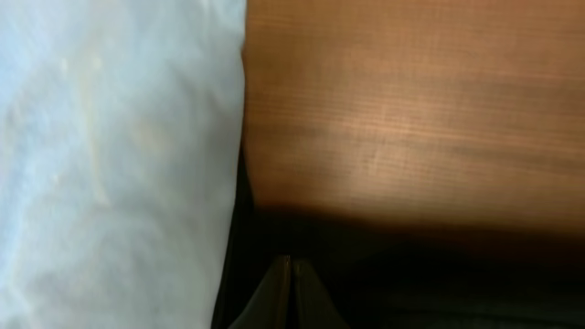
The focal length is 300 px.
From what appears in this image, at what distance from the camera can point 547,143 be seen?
18.5 centimetres

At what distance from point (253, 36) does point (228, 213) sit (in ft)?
0.37

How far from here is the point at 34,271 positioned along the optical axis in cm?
19.1

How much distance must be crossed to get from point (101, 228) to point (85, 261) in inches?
0.97

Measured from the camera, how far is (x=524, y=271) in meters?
0.19

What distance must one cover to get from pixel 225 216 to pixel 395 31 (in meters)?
0.15

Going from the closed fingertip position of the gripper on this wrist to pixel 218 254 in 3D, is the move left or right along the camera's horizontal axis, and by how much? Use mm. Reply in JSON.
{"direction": "left", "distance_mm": 47}

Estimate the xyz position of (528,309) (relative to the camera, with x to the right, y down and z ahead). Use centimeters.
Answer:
(15.7, 9.6, 19.6)

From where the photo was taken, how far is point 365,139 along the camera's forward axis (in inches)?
7.51

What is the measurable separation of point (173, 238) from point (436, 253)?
0.17 meters

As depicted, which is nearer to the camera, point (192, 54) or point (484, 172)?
point (192, 54)

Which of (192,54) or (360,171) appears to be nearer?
(192,54)

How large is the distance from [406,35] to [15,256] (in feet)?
0.95

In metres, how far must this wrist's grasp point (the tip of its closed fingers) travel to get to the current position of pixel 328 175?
0.10

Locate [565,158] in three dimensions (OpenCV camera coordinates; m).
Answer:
(0.172, -0.004, 0.186)

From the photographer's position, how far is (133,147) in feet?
0.57

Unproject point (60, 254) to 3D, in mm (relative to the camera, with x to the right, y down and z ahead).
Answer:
(-150, 58, 190)

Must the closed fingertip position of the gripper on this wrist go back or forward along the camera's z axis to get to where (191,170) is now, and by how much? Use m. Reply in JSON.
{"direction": "forward", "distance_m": 0.080}

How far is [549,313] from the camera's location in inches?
7.71

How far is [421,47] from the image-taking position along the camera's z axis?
0.18 meters

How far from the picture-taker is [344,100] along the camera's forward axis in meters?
0.19

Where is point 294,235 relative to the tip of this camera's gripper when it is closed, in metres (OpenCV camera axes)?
(0.002, 0.013, 0.104)

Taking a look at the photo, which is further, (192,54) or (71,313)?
(71,313)

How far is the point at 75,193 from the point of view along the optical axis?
0.19 m

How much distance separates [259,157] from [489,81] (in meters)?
0.15
